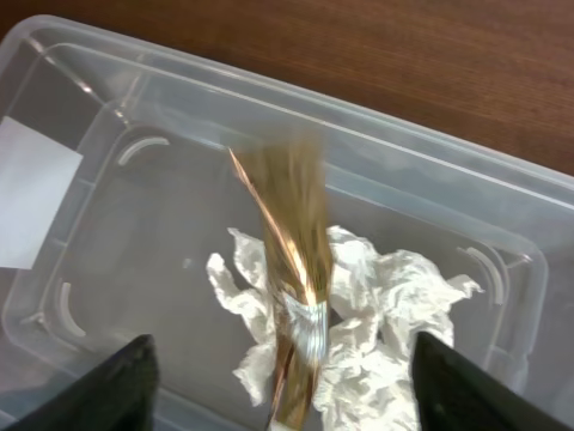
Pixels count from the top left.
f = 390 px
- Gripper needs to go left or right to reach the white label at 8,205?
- Left.
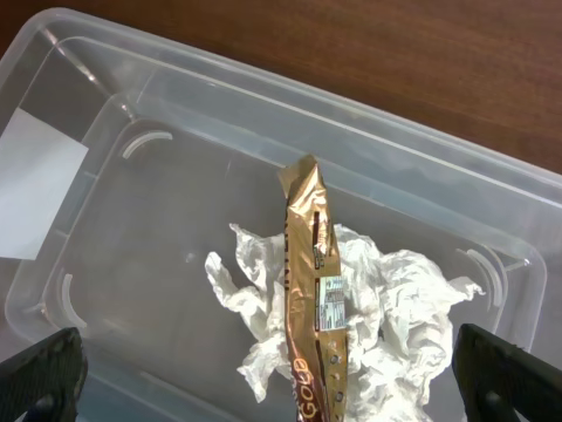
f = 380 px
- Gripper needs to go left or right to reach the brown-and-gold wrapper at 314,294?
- Right.
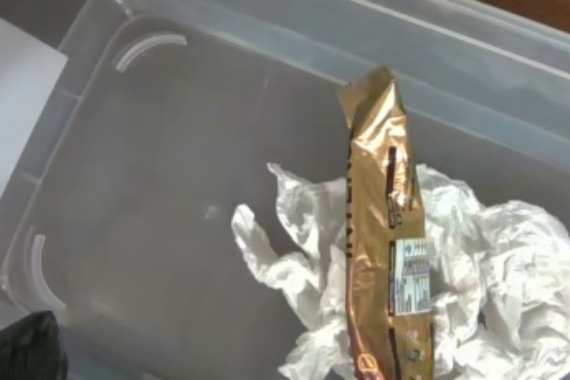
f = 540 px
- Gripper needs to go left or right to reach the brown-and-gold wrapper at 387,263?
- Right.
